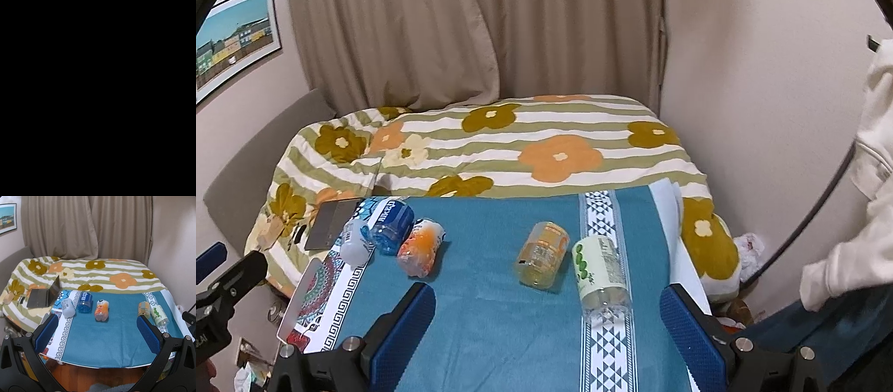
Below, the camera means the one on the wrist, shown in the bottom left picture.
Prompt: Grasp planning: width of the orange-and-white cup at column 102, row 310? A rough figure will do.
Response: I'd estimate 5 cm.

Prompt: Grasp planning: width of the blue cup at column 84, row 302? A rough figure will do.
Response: I'd estimate 7 cm.

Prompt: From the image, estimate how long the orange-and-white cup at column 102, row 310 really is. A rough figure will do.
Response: Roughly 10 cm at its longest.

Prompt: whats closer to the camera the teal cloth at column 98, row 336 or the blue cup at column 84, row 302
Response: The teal cloth is nearer.

